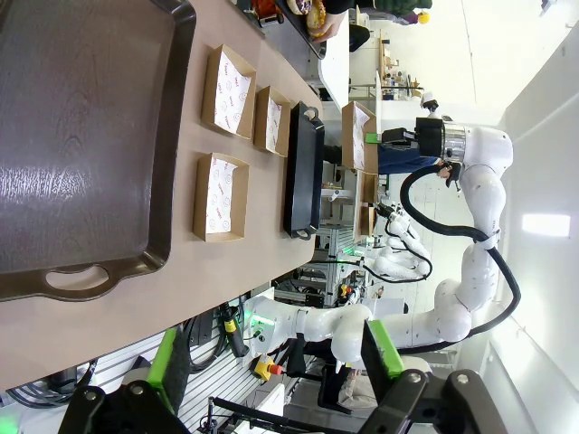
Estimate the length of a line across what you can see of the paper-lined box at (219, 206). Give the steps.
Actual size ≈ 15.7 cm
Opposite edges: (217, 241), (224, 155)
Size in pixels = √((224 − 217)² + (241 − 155)²) = 86 px
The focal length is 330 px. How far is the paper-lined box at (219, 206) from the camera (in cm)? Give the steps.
Distance from the camera = focal length × actual size / size in pixels = 330 × 15.7 / 86 = 60.2 cm
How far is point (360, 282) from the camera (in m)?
3.286
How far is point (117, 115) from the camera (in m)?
0.343
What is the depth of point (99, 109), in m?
0.318
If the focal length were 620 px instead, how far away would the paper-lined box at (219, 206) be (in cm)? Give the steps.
Distance from the camera = focal length × actual size / size in pixels = 620 × 15.7 / 86 = 113.2 cm
